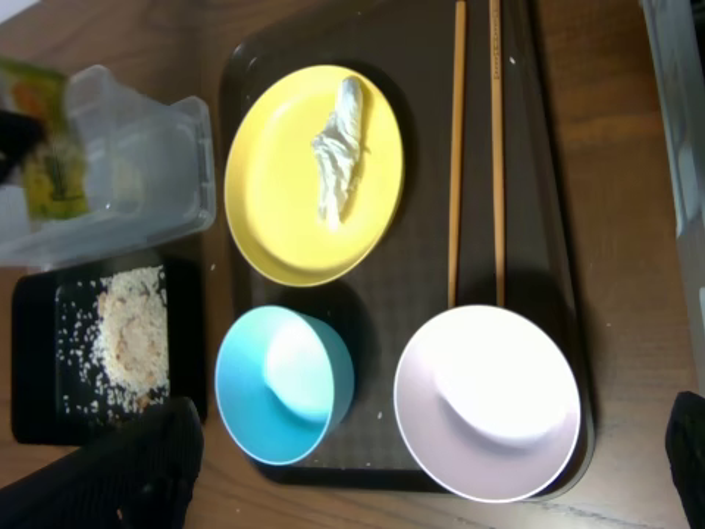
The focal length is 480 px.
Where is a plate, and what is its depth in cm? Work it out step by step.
Location: (303, 254)
Edge pixels: (314, 66), (314, 284)
Apparent span = 284 - 66 = 218 px
Real span: about 18.2 cm
Depth = focal length * real span / apparent span = 480 * 18.2 / 218 = 40.1 cm
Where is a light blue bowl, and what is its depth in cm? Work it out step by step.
Location: (276, 432)
Edge pixels: (228, 431), (331, 328)
Apparent span = sqrt((331 - 228)^2 + (431 - 328)^2) = 146 px
Real span: about 12.0 cm
Depth = focal length * real span / apparent span = 480 * 12.0 / 146 = 39.5 cm
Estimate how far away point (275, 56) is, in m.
0.442
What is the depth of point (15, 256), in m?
0.496
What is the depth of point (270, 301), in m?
0.430
